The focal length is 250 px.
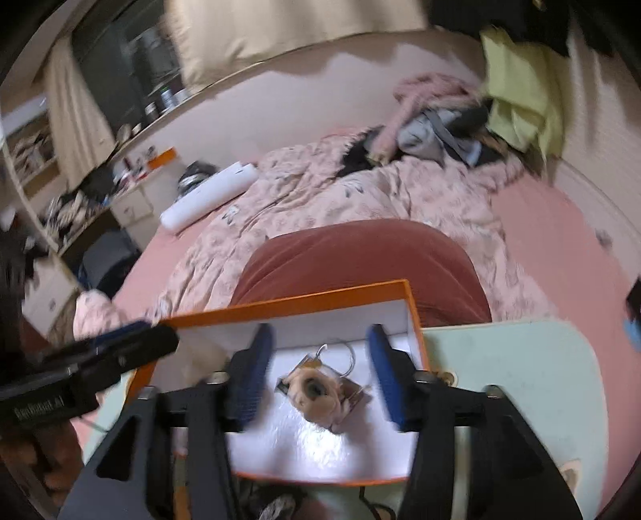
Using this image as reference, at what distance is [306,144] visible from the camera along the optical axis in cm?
119.2

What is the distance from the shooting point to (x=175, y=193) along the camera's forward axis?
1268 millimetres

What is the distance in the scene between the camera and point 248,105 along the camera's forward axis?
1059 mm

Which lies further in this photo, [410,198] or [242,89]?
[242,89]

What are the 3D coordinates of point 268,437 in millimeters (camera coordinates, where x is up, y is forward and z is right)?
(-137, 162, -41)

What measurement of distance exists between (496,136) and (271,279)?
93.3 cm

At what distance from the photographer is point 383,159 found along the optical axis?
750 mm

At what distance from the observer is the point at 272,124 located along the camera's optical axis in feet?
3.706

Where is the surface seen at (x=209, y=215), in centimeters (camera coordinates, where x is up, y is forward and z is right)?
(24.4, 104.1, -50.2)

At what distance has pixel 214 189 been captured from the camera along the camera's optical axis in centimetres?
102.1

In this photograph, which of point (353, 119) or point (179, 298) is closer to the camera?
point (179, 298)

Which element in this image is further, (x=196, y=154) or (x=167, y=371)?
(x=196, y=154)

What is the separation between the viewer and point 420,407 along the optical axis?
0.066m

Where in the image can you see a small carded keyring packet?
[321, 390]

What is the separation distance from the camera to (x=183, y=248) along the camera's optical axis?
0.859 meters

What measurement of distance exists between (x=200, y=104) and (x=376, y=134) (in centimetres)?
99.7

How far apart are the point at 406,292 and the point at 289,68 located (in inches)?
49.80

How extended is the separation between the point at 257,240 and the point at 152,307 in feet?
1.208
